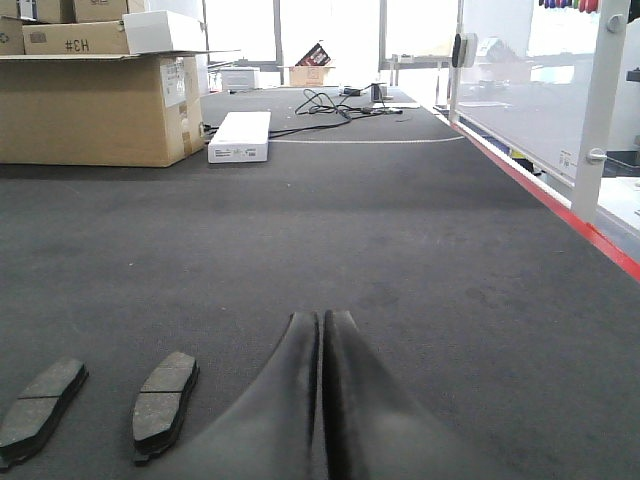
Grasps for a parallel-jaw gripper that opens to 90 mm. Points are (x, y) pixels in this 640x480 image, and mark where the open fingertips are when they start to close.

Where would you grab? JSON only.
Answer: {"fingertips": [[127, 402], [201, 401]]}

